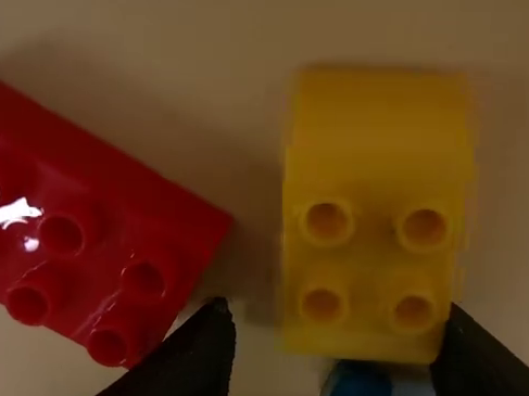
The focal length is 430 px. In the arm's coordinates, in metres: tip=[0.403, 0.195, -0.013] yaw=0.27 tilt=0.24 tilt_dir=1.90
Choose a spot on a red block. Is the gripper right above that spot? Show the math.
Red block: at (93, 250)
Spot straight below the gripper: (328, 321)
Gap right in the picture ≈ -0.045 m
Gap up in the picture ≈ 0.022 m
Picture right, in the arm's axes = (cos(yaw), sin(yaw)) = (cos(0.27), sin(0.27)) = (0.964, 0.267)
Picture up, in the arm's axes = (-sin(yaw), cos(yaw)) = (-0.267, 0.964)
Move = gap right * picture right + gap up * picture up = -0.045 * (0.964, 0.267) + 0.022 * (-0.267, 0.964) = (-0.049, 0.009) m
Target = tip + move = (0.403, 0.195) + (-0.049, 0.009) = (0.354, 0.204) m
Distance to move = sqrt((-0.049)^2 + 0.009^2) = 0.050 m
Lined up (within 0.02 m)? 0.050 >= 0.02, so no
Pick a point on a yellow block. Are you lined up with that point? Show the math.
Yellow block: at (378, 179)
Spot straight below the gripper: (328, 321)
Gap right in the picture ≈ 0.009 m
Gap up in the picture ≈ 0.037 m
Picture right, in the arm's axes = (cos(yaw), sin(yaw)) = (cos(0.27), sin(0.27)) = (0.964, 0.267)
Picture up, in the arm's axes = (-sin(yaw), cos(yaw)) = (-0.267, 0.964)
Move = gap right * picture right + gap up * picture up = 0.009 * (0.964, 0.267) + 0.037 * (-0.267, 0.964) = (-0.001, 0.038) m
Target = tip + move = (0.403, 0.195) + (-0.001, 0.038) = (0.402, 0.233) m
Distance to move = sqrt((-0.001)^2 + 0.038^2) = 0.038 m
Lined up (within 0.02 m)? 0.038 >= 0.02, so no
